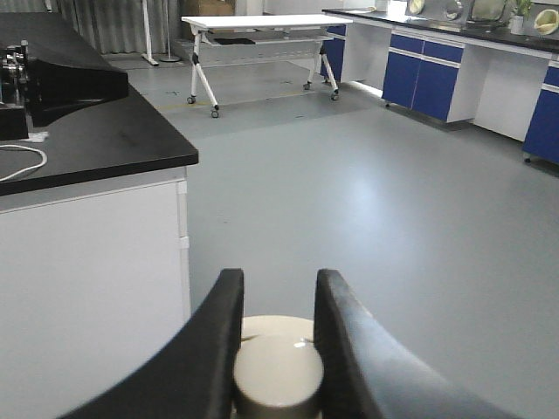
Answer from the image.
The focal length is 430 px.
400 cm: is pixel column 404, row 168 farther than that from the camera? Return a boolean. False
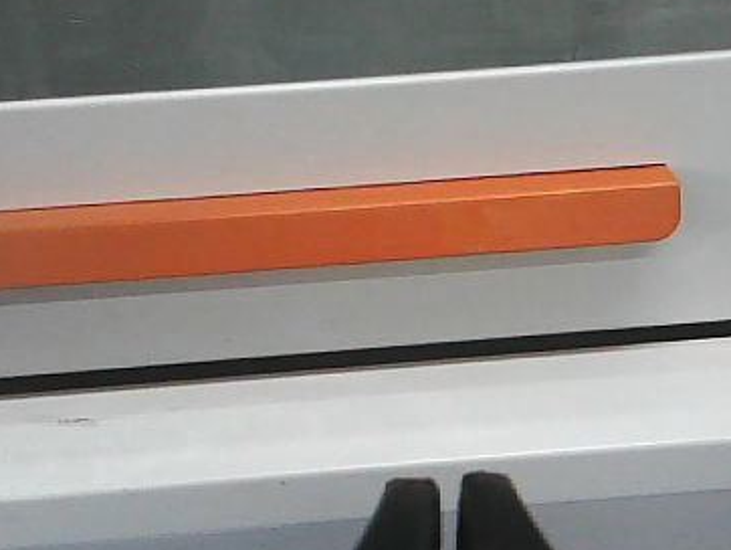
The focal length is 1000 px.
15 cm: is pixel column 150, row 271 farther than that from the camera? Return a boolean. True
